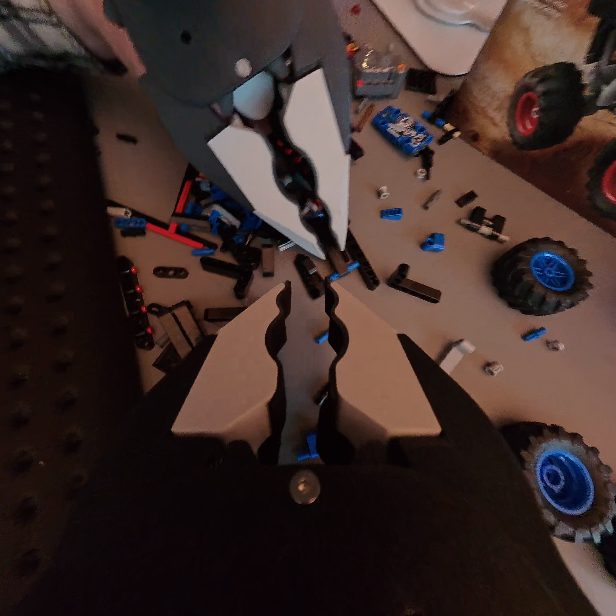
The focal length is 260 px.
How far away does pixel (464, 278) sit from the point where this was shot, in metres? 0.203 metres
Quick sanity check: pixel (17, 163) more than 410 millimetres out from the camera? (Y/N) N
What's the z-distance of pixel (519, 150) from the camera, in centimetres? 22.6 centimetres
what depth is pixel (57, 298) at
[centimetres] 15.6 centimetres
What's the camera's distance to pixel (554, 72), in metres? 0.182 metres
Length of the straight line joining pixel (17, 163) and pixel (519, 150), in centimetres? 39.7 centimetres
